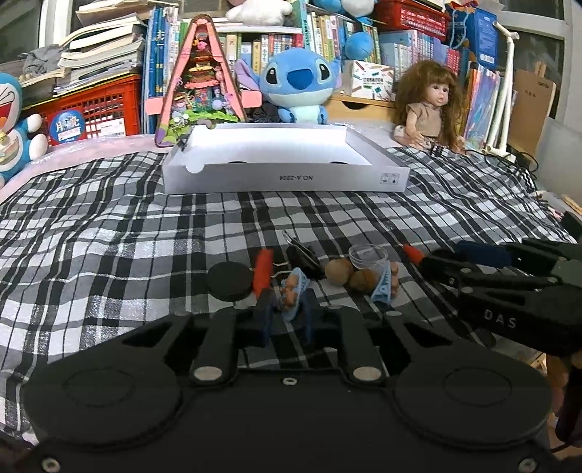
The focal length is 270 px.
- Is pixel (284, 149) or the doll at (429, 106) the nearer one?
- pixel (284, 149)
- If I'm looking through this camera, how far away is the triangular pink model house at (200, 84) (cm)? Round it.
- 42 centimetres
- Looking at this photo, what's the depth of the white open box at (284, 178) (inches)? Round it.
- 12 inches
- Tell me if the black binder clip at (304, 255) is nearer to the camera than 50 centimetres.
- yes
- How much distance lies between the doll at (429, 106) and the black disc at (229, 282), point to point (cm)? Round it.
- 61 centimetres
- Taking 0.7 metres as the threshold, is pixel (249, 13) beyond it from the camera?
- no
